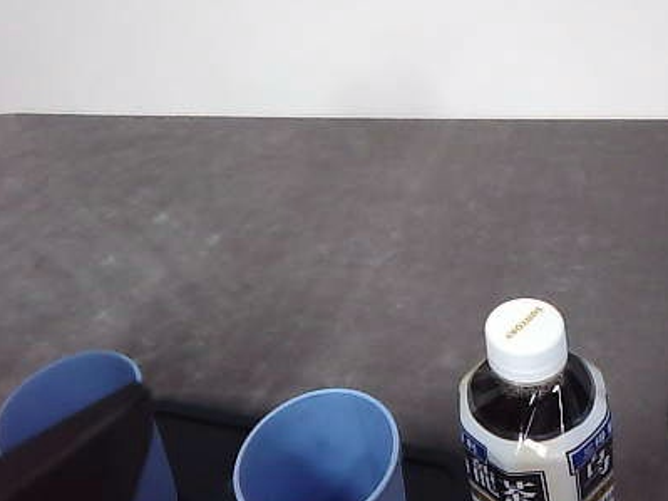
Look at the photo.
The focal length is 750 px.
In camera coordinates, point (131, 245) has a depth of 0.743 m.
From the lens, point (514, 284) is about 0.590 m away.
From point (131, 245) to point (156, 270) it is 0.054 m.
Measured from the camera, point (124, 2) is 0.865 m away.
